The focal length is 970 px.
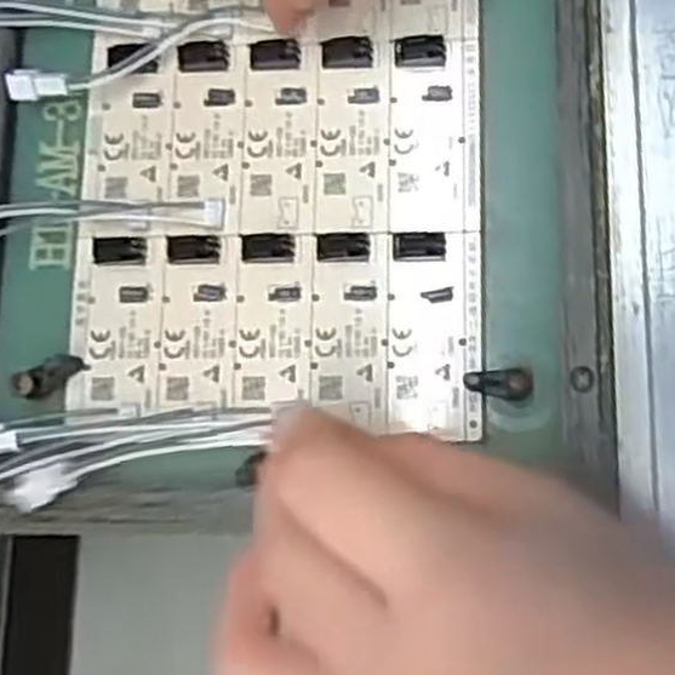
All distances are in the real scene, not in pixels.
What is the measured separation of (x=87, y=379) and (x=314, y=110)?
0.11 m

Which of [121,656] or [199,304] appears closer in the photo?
[199,304]

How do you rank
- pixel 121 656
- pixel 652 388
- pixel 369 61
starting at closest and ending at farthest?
1. pixel 652 388
2. pixel 369 61
3. pixel 121 656

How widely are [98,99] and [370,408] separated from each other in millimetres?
137

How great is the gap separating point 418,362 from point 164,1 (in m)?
0.15

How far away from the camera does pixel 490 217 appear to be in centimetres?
30.4

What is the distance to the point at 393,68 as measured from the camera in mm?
312

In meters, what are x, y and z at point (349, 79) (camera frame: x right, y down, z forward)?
(0.004, -0.085, 0.314)

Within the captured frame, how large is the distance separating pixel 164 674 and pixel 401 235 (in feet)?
0.70

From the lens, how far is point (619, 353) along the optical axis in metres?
0.29

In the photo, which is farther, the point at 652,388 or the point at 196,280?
the point at 196,280

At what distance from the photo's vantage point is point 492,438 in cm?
29.7

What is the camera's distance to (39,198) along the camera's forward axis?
328mm

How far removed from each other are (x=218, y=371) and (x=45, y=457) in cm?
5.7

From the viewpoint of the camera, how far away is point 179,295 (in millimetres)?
318

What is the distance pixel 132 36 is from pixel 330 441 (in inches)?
7.02

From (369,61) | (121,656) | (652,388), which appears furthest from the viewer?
(121,656)

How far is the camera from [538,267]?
0.30 meters

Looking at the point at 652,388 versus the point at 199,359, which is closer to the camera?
the point at 652,388

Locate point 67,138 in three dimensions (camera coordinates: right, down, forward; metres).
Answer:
(-0.089, -0.067, 0.330)

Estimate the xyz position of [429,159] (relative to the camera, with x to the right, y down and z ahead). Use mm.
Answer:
(30, -58, 308)

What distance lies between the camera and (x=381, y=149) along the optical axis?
1.021 ft

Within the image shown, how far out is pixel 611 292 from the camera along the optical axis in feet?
0.96
